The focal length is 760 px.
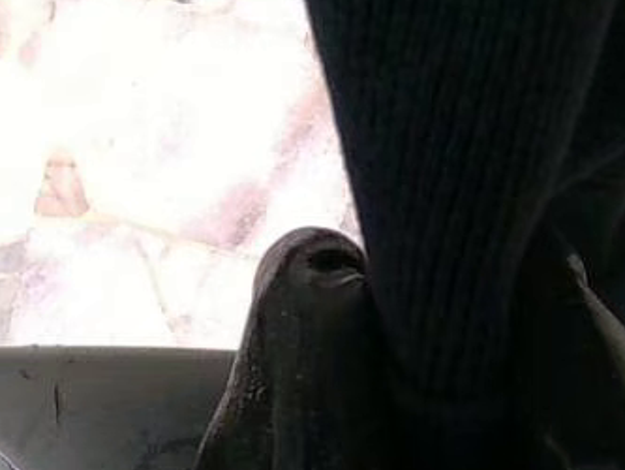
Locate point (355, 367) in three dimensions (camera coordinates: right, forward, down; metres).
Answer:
(0.004, 0.060, 0.011)

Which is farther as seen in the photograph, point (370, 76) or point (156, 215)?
point (156, 215)

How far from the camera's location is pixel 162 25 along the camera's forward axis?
3.180 ft

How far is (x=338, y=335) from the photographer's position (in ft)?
0.21

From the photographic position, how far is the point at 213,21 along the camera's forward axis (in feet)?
3.07

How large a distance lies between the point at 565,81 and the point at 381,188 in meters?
0.02

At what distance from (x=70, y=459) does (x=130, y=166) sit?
821 mm

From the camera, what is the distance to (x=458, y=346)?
61 mm

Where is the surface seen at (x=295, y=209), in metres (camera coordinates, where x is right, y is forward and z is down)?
(-0.017, 0.838, -0.026)

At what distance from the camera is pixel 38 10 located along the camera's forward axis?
1075mm

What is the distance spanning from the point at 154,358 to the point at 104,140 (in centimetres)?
83.9

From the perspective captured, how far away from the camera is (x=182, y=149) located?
2.996ft

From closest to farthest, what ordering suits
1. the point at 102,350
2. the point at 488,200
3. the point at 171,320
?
1. the point at 488,200
2. the point at 102,350
3. the point at 171,320

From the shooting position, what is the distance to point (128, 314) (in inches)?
35.26

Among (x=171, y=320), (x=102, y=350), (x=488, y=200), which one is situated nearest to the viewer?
(x=488, y=200)

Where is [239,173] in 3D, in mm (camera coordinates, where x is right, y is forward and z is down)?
(-81, 874, -67)

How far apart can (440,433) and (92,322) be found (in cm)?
90.1

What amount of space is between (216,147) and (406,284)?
84.7cm

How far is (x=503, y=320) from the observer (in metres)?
0.06

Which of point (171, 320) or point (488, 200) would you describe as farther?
point (171, 320)

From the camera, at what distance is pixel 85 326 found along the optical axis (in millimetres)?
919

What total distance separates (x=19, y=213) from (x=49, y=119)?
12.8 centimetres
